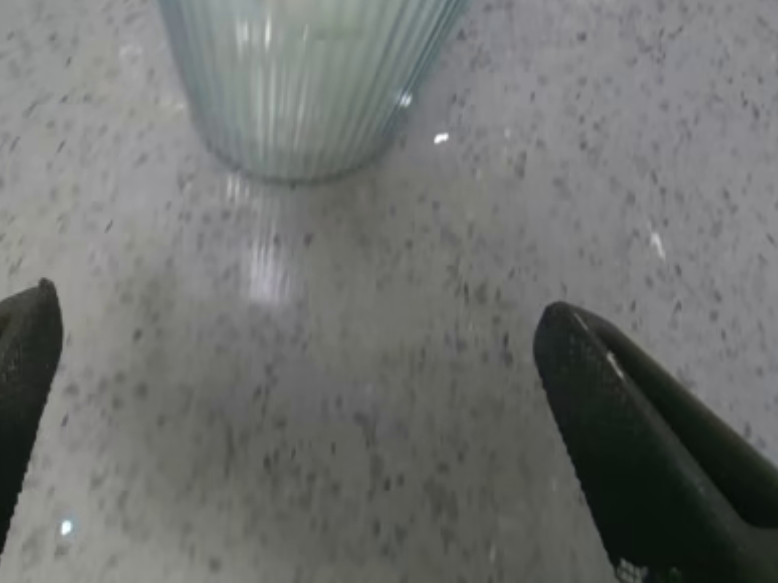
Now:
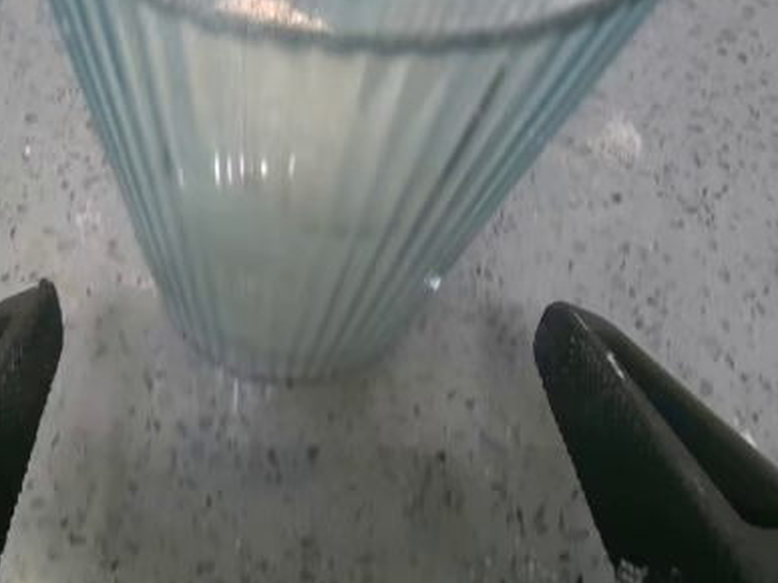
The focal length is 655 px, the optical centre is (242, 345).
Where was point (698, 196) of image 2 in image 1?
[655, 36]
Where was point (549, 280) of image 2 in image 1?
[514, 108]
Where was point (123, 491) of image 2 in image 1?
[163, 264]
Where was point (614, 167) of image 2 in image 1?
[584, 10]
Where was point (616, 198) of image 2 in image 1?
[581, 37]
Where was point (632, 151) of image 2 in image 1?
out of view
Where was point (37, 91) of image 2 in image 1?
out of view
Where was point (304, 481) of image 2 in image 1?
[301, 260]
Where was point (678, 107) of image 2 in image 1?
out of view
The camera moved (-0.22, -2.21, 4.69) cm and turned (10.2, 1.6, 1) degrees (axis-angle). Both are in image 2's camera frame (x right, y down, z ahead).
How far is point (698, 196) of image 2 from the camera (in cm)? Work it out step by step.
In image 1: (655, 36)
Lens distortion: small
Corrected for the turn = (655, 36) rotated by (-10.2, -1.6, -1) degrees = (601, 166)
Shift in x = 601 - 698 = -97 px
Pixels from centre = 601 - 242 = 359 px
Depth = (focal length * move right - pixels from centre * move ahead) / shift = (655 * (-0.22) - 359 * 4.69) / (-97) = (-144.1 - 1683.71) / (-97) = -1827.81 / (-97) = 18.8 cm
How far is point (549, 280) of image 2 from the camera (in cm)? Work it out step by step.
In image 1: (514, 108)
Lens distortion: small
Corrected for the turn = (514, 108) rotated by (-10.2, -1.6, -1) degrees = (478, 231)
Shift in x = 478 - 549 = -71 px
Pixels from centre = 478 - 242 = 236 px
Depth = (focal length * move right - pixels from centre * move ahead) / shift = (655 * (-0.22) - 236 * 4.69) / (-71) = (-144.1 - 1106.84) / (-71) = -1250.94 / (-71) = 17.6 cm
